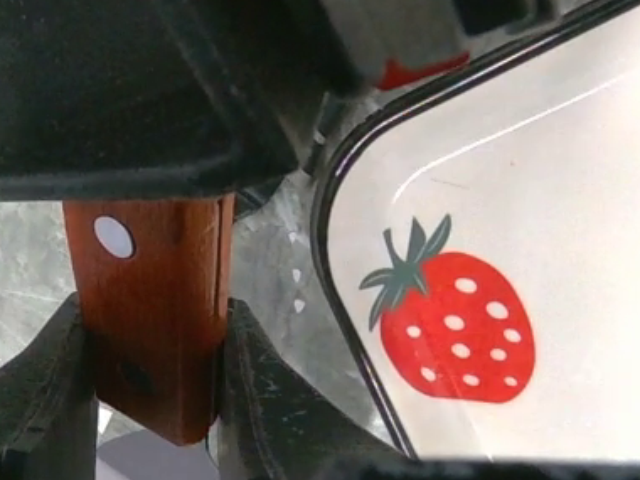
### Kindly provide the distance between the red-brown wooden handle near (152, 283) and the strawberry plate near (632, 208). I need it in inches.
6.9 in

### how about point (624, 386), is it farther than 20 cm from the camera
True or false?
true

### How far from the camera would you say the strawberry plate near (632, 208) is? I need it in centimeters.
23.4 cm

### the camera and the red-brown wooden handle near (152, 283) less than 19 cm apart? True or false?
true

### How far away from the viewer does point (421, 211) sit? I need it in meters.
0.245 m

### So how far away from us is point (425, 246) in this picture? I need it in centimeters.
24.6 cm

